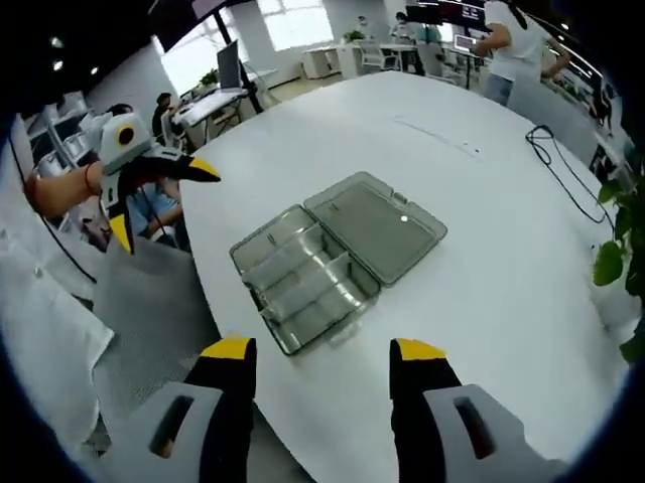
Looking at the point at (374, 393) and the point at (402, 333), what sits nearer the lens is the point at (374, 393).
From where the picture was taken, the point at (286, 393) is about 19.4 cm away.
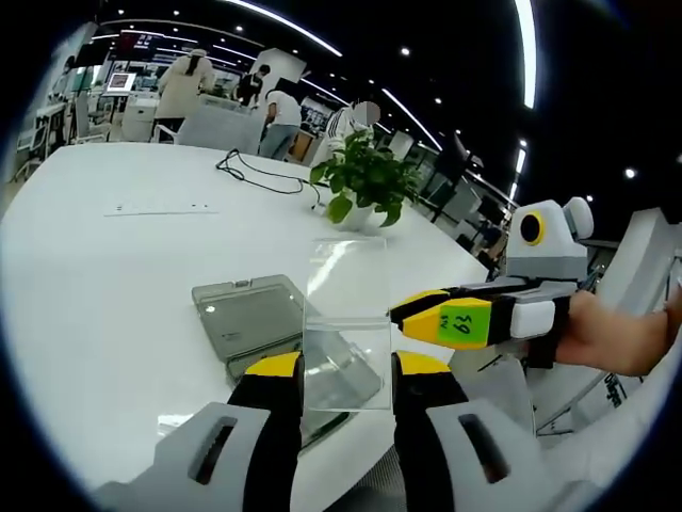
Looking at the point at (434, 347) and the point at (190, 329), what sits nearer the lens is the point at (190, 329).
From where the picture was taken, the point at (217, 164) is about 66.5 cm away.
